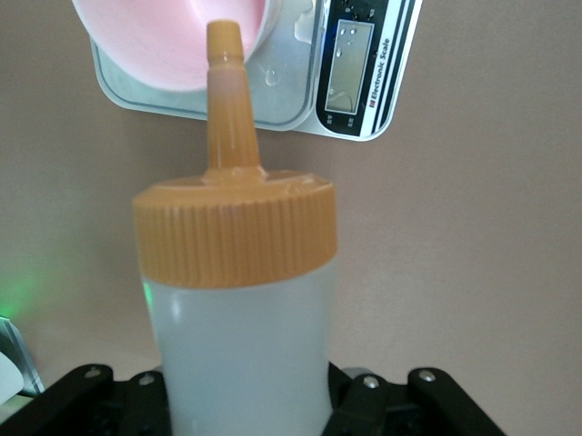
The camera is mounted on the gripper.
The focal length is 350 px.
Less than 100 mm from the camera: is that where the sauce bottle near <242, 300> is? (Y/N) Y.
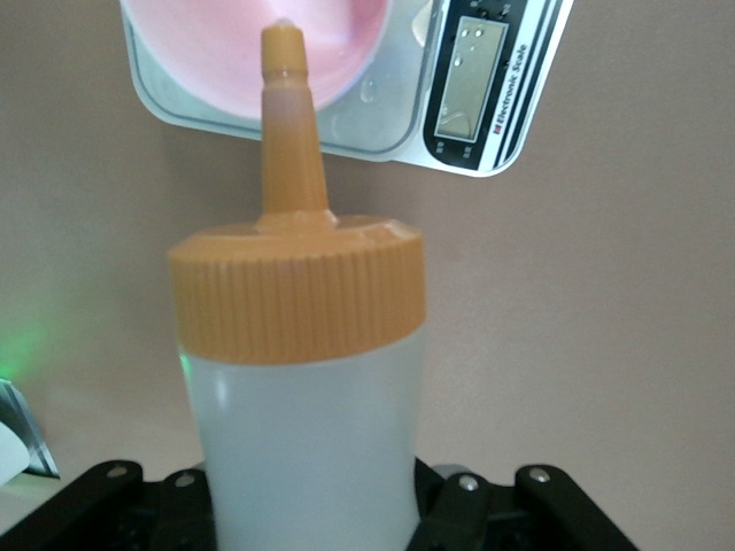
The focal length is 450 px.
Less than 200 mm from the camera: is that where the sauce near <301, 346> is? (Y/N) Y.
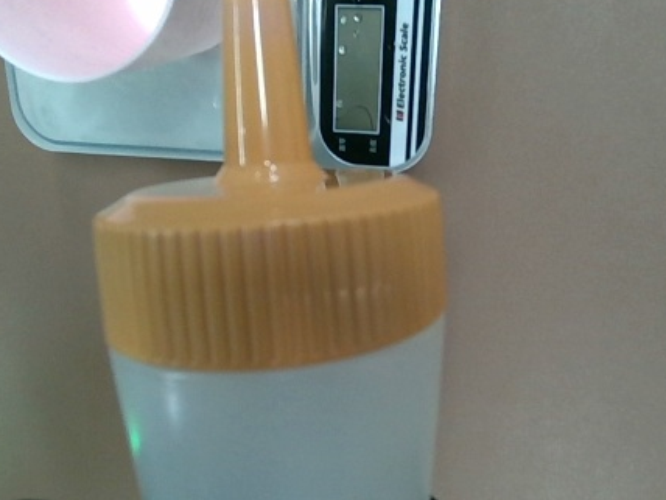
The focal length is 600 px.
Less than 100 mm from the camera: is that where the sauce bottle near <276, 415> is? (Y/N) Y.
